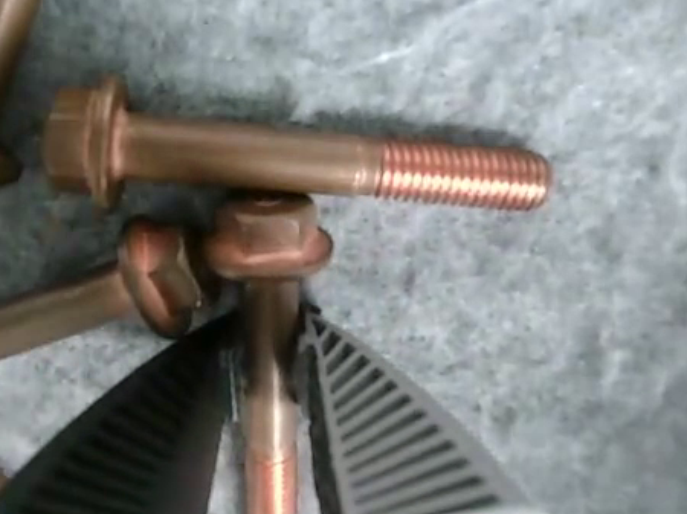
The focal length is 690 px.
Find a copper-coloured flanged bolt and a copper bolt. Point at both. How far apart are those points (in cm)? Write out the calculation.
Copper-coloured flanged bolt: pixel (99, 144), depth ≈ 9.4 cm
Copper bolt: pixel (154, 281), depth ≈ 10.6 cm
Gap in the image plane ≈ 2.0 cm
Depth gap = 10.6 - 9.4 = 1.2 cm
Straight-line distance = sqrt(gap in the image plane^2 + depth gap^2) = sqrt(2.0^2 + 1.2^2) = 2.3 cm
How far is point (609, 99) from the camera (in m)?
0.107
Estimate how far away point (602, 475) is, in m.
0.129
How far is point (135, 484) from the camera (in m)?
0.087
